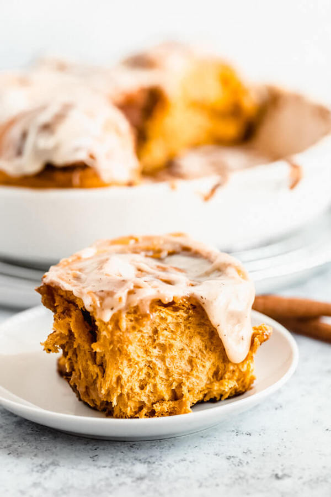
The real width of the frosted cinnamon roll at pixel (x=151, y=324) is roughly 9.0 cm.
